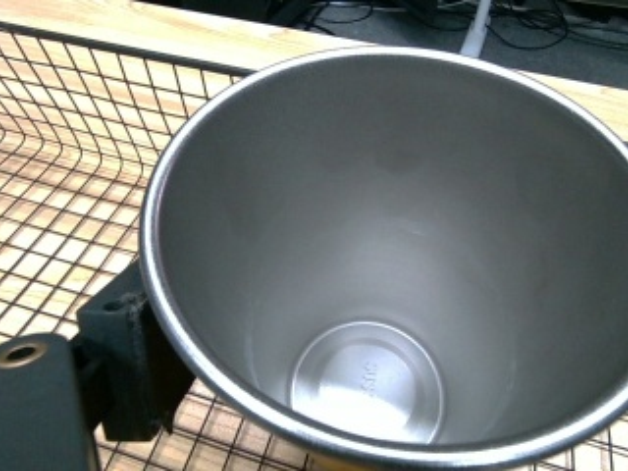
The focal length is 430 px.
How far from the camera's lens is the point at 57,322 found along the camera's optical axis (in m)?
0.188

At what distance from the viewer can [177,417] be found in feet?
0.528

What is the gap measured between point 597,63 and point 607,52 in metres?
0.104

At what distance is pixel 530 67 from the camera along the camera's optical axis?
1.398 m

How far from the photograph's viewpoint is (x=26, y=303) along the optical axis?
0.195 metres

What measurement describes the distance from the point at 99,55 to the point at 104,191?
0.483 feet

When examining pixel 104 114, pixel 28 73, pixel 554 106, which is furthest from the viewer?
pixel 28 73

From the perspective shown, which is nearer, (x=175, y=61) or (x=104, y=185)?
(x=175, y=61)

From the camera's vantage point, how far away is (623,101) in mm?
267

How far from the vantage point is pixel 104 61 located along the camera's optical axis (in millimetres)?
317

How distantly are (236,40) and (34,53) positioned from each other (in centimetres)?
14.3

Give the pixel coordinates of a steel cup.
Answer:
[409, 197]

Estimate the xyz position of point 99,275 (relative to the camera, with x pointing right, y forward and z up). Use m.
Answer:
(-0.096, 0.202, -0.018)

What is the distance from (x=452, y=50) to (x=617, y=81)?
561mm

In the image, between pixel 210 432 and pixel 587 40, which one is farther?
pixel 587 40

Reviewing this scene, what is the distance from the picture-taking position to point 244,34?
13.12 inches

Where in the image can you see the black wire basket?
[26, 197]

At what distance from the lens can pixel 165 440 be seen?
6.16 inches

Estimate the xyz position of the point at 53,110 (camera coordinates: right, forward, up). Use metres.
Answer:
(-0.161, 0.280, 0.078)
